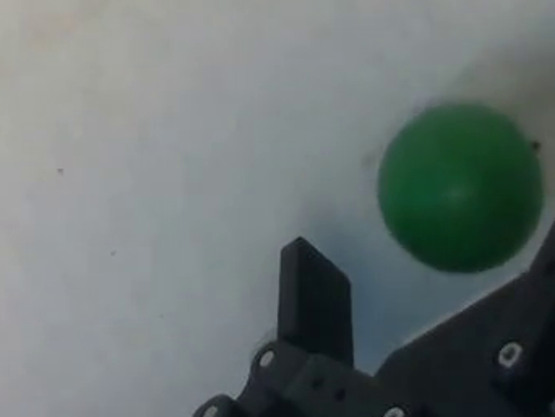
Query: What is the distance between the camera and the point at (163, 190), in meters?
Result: 0.291 m.
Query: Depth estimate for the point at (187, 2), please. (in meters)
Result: 0.260 m.
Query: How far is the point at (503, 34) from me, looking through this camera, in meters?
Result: 0.254 m.
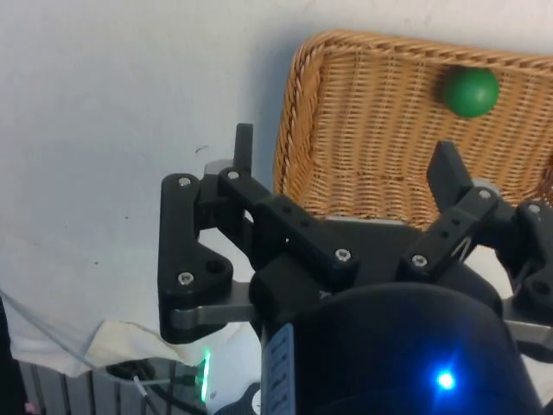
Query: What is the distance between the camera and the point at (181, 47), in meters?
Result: 0.455 m.
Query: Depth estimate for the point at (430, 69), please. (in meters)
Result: 0.453 m.
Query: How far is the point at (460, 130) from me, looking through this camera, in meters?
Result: 0.492 m.
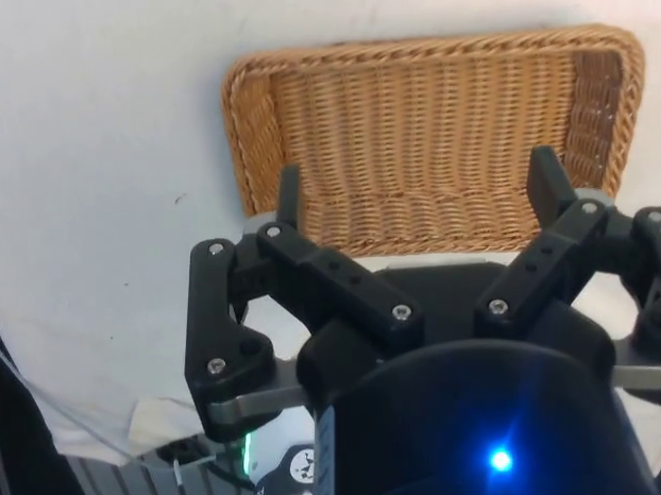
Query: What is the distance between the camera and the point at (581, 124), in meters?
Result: 0.517 m.
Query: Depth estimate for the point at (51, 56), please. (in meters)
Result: 0.512 m.
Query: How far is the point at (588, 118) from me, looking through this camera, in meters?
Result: 0.506 m.
